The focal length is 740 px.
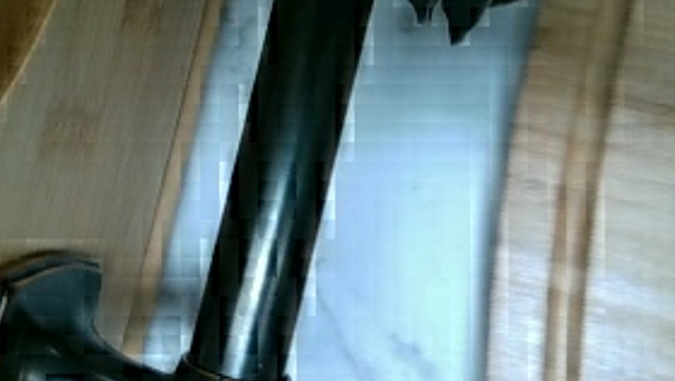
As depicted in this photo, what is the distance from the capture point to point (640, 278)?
206 millimetres

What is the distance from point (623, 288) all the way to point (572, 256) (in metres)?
0.01

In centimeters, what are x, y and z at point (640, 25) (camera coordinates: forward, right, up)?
(20.7, 8.3, 4.5)

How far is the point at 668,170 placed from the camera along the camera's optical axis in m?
0.20

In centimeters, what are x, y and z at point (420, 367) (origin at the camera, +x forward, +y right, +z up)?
(21.4, 2.3, -5.0)

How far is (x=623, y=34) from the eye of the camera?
0.681 ft

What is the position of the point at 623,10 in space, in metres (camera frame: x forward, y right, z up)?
(0.208, 0.078, 0.050)

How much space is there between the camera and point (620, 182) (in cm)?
20.7

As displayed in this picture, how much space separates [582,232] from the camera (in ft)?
0.68

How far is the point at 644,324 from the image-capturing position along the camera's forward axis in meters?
0.20

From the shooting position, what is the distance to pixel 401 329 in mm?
215

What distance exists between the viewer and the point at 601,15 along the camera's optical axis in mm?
208

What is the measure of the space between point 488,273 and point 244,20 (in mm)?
102

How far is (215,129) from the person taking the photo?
0.22 meters

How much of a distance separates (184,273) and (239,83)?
0.06m
